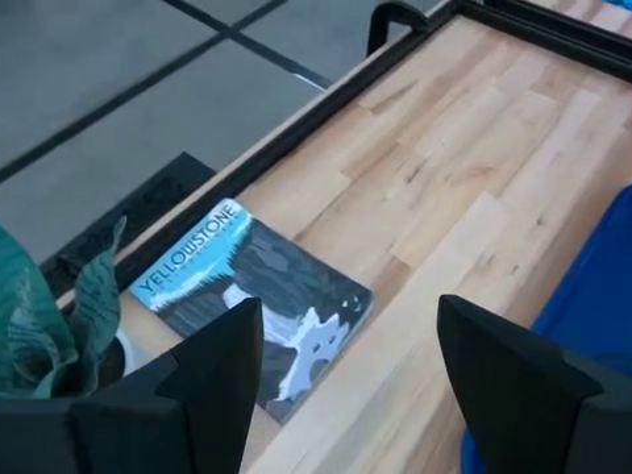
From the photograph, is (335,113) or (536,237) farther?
(335,113)

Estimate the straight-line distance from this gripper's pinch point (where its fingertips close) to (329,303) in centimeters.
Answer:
33.3

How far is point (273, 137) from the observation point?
0.562 m

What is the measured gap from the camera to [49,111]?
6.422 ft

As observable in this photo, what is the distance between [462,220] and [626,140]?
0.277m

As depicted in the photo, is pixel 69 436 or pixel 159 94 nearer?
pixel 69 436

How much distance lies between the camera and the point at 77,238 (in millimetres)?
760

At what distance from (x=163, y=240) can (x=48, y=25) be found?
257.5 centimetres

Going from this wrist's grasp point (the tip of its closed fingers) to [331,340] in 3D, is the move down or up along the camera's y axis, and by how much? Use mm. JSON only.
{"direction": "down", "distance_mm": 81}

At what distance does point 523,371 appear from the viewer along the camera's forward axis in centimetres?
7.0

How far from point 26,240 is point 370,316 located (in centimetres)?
160.2

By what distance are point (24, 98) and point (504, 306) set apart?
2.353 meters

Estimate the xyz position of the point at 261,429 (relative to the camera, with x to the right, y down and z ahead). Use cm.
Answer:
(-5.0, 17.4, 38.1)

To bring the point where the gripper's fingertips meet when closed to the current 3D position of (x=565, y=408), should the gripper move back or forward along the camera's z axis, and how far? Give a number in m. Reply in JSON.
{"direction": "back", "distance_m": 0.049}

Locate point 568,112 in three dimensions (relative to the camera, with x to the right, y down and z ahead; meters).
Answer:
(0.357, -0.176, 0.605)

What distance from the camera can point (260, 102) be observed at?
197.4 cm

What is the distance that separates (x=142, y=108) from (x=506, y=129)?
179.4cm

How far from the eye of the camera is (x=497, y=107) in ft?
2.007

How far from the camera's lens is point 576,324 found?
0.434 metres

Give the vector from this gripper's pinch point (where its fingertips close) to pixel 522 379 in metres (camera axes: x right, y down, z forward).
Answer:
(0.025, 0.004, -0.039)

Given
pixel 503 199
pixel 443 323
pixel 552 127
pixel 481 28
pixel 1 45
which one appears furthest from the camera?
pixel 1 45

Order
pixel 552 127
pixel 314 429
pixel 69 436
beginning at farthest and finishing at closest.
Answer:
pixel 552 127 → pixel 314 429 → pixel 69 436

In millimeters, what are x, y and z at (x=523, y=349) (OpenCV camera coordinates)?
(36, 20, 74)

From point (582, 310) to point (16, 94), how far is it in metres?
2.466

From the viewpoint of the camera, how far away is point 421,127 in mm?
591

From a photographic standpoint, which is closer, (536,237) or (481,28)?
(536,237)

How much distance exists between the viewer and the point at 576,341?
1.391ft
